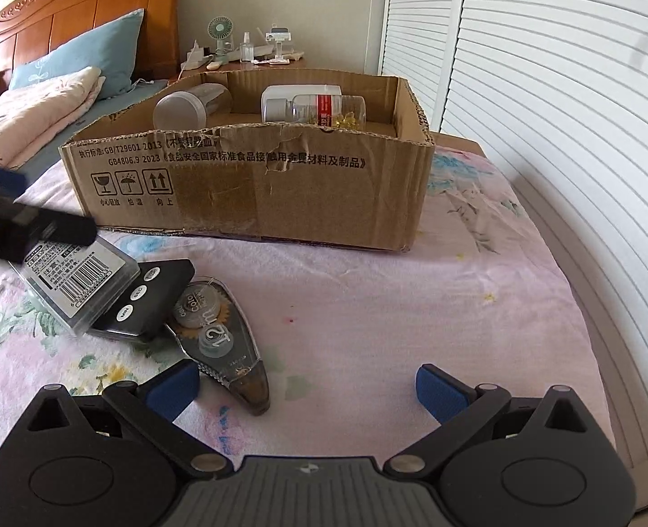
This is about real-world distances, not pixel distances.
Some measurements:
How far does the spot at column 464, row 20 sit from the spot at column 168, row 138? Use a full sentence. The straight-line distance between the spot at column 168, row 138 and the spot at column 464, row 20 is 67.1 cm.
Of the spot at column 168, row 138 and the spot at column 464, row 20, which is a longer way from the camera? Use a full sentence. Of the spot at column 168, row 138 and the spot at column 464, row 20, the camera is farther from the spot at column 464, row 20.
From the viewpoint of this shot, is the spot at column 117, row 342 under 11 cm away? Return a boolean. False
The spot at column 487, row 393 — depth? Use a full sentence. The range from the camera to the spot at column 487, row 393 is 8.1 cm.
